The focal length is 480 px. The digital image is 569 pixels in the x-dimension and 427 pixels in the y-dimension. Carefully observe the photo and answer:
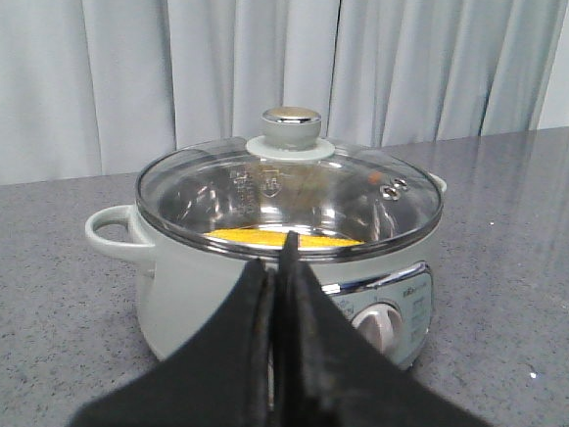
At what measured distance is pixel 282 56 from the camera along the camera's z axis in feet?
2.568

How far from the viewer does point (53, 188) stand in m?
0.712

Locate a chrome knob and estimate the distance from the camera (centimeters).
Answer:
[290,119], 35.4 centimeters

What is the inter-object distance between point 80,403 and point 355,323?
21.1cm

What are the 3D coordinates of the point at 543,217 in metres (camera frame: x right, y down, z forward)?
(0.364, 0.006, 0.684)

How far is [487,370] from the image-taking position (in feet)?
1.322

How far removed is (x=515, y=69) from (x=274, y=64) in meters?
0.539

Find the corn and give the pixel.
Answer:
(262,235)

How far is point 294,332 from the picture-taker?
0.307 ft

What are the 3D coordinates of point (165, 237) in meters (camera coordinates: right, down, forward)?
(-0.077, 0.015, 0.313)

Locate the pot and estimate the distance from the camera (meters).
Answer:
[213, 285], 0.301 meters

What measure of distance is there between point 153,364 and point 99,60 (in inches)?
18.64

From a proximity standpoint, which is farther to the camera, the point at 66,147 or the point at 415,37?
the point at 415,37

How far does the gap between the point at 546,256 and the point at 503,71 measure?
0.542m

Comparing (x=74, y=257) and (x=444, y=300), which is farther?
(x=74, y=257)

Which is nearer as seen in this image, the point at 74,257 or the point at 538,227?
the point at 74,257

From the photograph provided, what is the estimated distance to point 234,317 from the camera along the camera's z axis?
3.57 inches

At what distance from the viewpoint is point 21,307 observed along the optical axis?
45.7 cm

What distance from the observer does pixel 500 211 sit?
701 millimetres

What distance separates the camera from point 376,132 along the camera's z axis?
92.1cm
